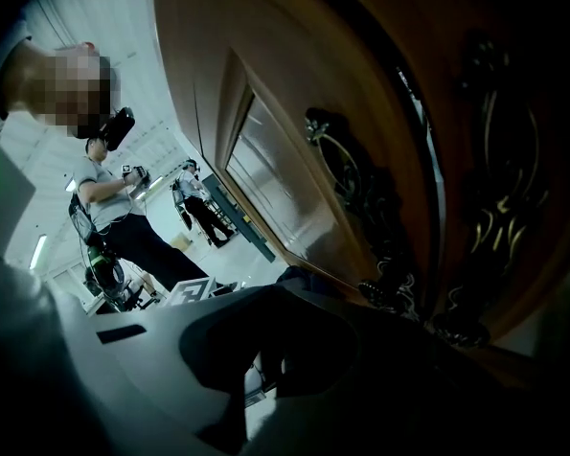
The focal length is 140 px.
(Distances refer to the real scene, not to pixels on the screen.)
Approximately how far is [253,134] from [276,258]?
3.443ft

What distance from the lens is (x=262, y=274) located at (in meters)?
1.032

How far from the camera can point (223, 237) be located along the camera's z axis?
7.925 ft

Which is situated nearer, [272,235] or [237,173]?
[237,173]

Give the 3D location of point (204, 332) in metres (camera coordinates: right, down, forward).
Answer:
(-0.034, 0.047, 0.051)

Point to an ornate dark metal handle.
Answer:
(354, 188)

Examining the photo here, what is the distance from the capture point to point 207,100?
7.6cm

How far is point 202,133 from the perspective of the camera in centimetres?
13.5

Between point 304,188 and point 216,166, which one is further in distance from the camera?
point 216,166

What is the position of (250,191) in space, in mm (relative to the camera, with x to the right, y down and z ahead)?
(-47, -50, 188)

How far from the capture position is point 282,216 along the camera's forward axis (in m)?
0.164

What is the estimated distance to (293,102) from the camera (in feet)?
0.138

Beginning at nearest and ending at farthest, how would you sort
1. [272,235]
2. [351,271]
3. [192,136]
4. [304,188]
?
[304,188], [351,271], [192,136], [272,235]

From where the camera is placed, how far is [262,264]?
1.137 m

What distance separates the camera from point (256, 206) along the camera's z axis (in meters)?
0.223

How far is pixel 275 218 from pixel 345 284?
118mm

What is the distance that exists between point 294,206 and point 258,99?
82 millimetres

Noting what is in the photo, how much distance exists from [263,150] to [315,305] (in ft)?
0.332
